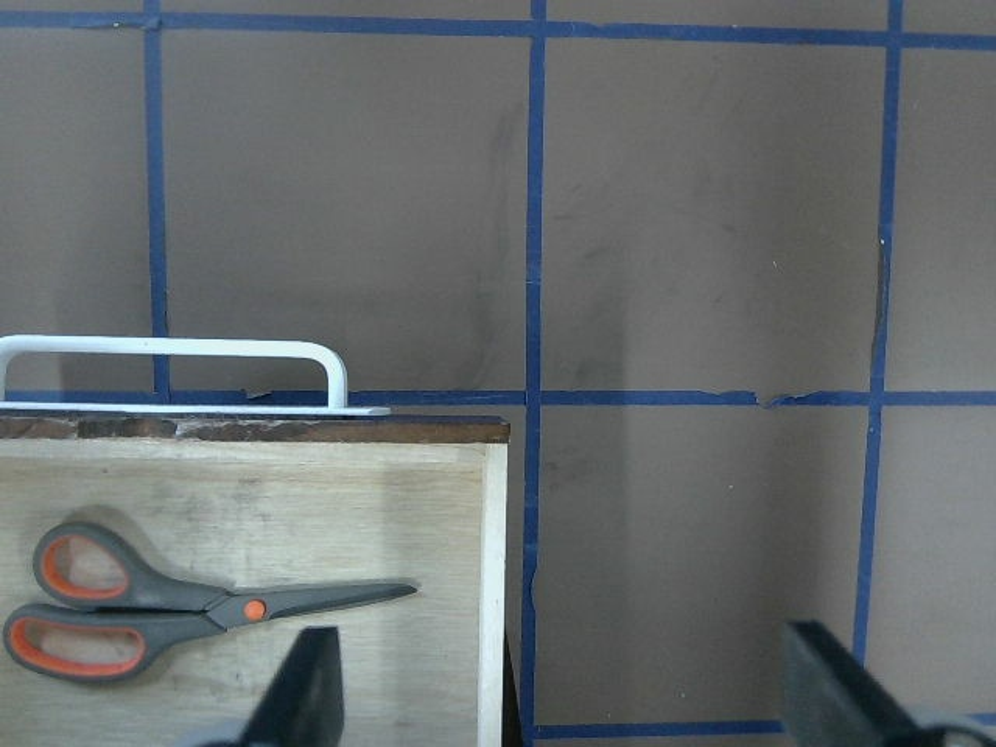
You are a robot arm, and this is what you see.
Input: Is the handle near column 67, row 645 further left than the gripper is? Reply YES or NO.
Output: YES
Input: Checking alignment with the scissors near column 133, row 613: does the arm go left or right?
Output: left
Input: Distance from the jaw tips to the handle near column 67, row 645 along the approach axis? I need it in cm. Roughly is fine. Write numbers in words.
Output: nineteen centimetres
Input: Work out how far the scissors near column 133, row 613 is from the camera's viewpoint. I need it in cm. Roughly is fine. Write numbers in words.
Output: thirty-six centimetres
